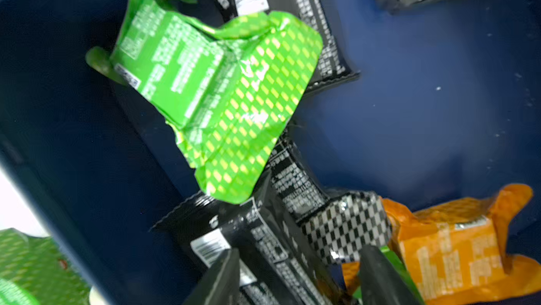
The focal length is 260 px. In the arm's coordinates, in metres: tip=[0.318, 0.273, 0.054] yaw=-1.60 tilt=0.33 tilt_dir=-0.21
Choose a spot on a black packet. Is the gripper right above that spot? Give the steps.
Black packet: pixel (282, 284)
Going straight down, the gripper lands at: (298, 252)
Error right in the image ≈ -0.007 m
Error up in the image ≈ -0.013 m
Image right, in the arm's axes = (cos(yaw), sin(yaw)) = (cos(-1.60), sin(-1.60)) = (-0.029, -1.000)
Image up, in the arm's axes = (-sin(yaw), cos(yaw)) = (1.000, -0.029)
Move = error right × image right + error up × image up = -0.007 × (-0.029, -1.000) + (-0.013) × (1.000, -0.029) = (-0.013, 0.007) m
Target = tip + move = (0.318, 0.273) + (-0.013, 0.007) = (0.305, 0.280) m
Distance to move = √((-0.013)² + 0.007²) = 0.015 m
Lined up (within 0.02 m)? 0.015 < 0.02, so yes
